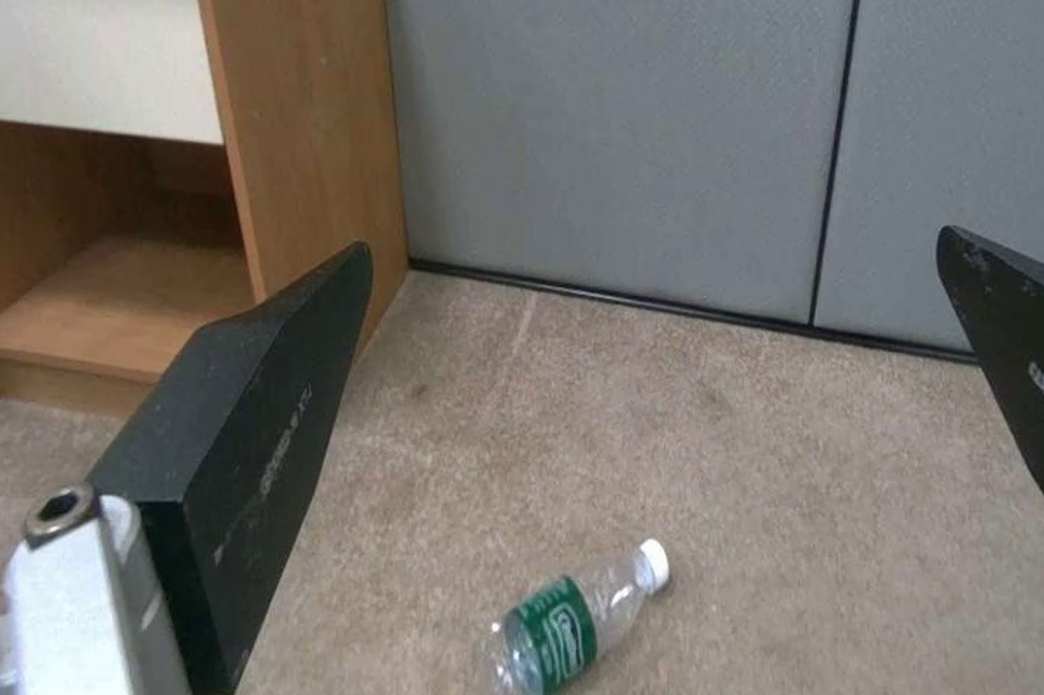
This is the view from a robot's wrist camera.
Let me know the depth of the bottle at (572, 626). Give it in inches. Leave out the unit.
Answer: 22.2
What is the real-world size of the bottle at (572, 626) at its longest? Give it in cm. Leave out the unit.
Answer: 17.5
